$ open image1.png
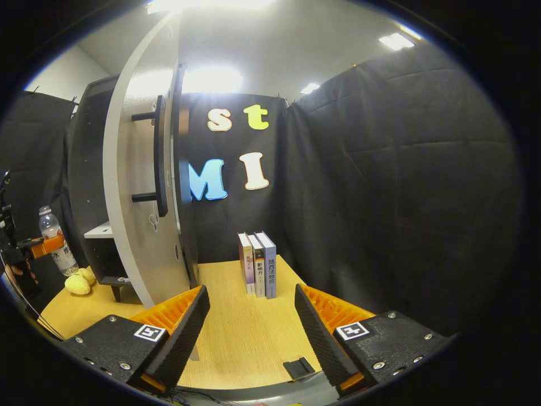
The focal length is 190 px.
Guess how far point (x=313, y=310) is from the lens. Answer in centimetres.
Approx. 9.9 centimetres.
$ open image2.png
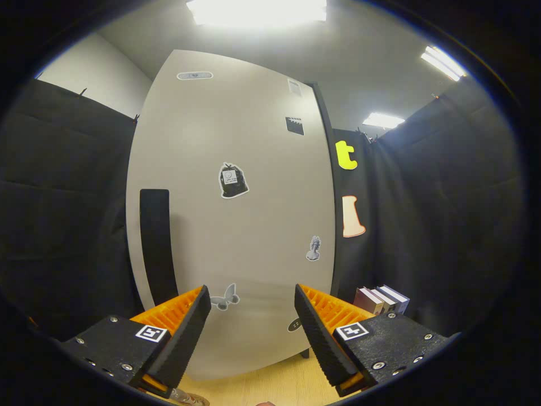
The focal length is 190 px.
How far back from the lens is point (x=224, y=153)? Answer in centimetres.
Approx. 24.1 centimetres.
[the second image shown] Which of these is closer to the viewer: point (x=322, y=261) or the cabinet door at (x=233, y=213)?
The cabinet door at (x=233, y=213).
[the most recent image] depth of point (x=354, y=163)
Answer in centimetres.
Approx. 125.3 centimetres.
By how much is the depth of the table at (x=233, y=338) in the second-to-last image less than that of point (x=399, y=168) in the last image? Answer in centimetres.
57.4 centimetres.
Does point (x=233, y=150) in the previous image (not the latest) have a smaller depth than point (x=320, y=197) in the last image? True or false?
False.
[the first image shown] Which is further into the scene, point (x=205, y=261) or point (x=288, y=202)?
Point (x=288, y=202).
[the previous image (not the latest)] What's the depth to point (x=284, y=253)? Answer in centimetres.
Approx. 124.5 centimetres.
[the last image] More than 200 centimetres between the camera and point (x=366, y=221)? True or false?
False.
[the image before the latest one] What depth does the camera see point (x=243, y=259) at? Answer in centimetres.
Approx. 60.2 centimetres.
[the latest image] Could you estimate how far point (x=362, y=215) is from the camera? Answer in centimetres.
Approx. 110.3 centimetres.
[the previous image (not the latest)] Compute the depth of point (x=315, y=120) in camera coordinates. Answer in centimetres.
Approx. 105.8 centimetres.
